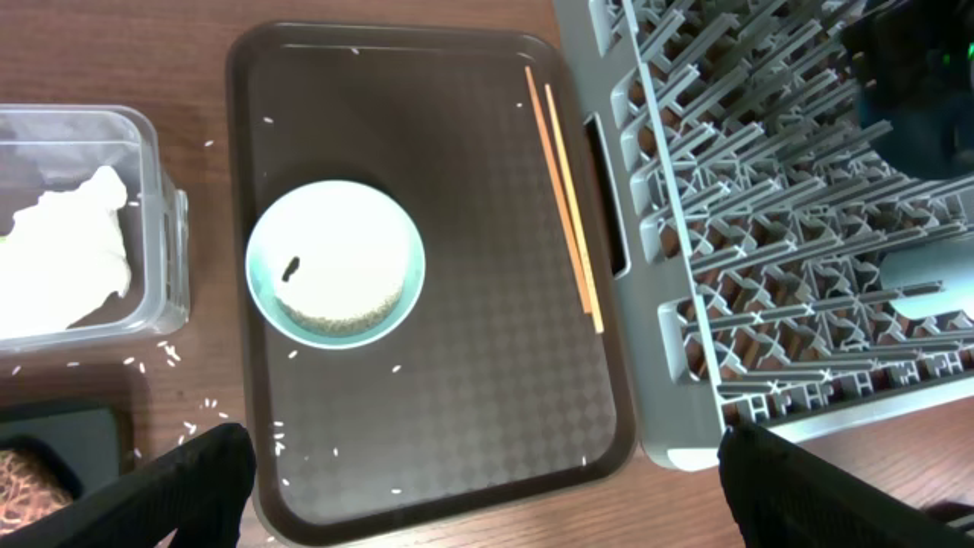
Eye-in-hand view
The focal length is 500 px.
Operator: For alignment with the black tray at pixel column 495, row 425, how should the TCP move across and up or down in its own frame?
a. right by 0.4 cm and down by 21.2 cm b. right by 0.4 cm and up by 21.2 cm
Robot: a
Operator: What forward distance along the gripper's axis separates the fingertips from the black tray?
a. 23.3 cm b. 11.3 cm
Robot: a
